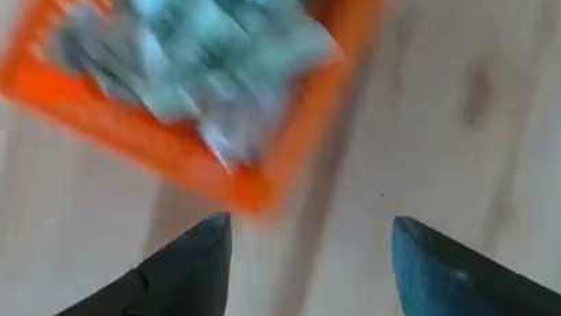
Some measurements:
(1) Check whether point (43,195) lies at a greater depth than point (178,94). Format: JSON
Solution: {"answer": true}
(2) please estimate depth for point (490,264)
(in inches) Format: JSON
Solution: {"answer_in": 3.1}
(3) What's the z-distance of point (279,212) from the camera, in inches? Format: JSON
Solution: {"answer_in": 8.6}
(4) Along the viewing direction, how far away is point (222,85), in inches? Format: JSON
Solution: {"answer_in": 6.6}
